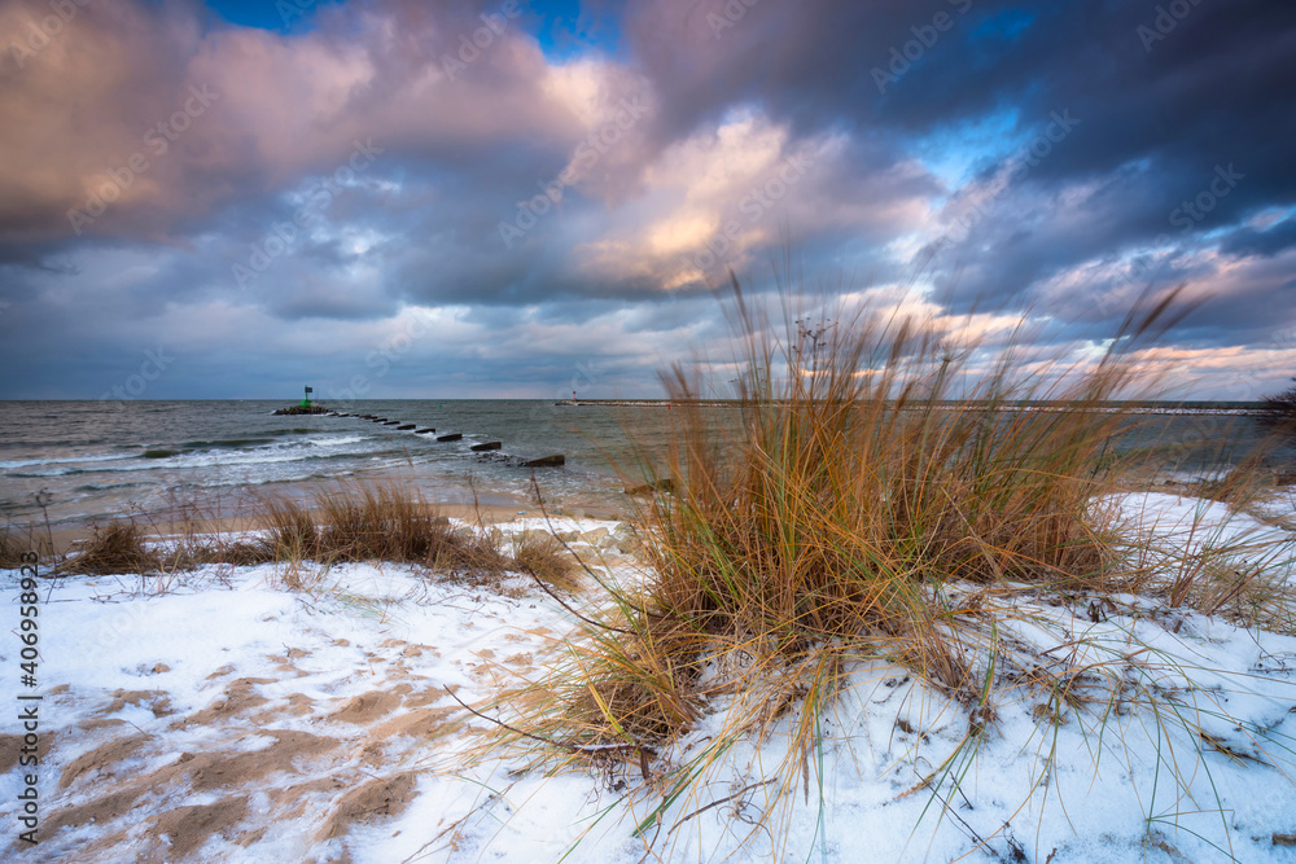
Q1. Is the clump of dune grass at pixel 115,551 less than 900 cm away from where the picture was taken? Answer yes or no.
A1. Yes.

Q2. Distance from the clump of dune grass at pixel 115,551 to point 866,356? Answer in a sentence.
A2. The clump of dune grass at pixel 115,551 lies at a distance from point 866,356 of about 473.3 cm.

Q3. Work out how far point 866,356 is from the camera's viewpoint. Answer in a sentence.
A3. Point 866,356 appears at a camera distance of 260.3 cm.

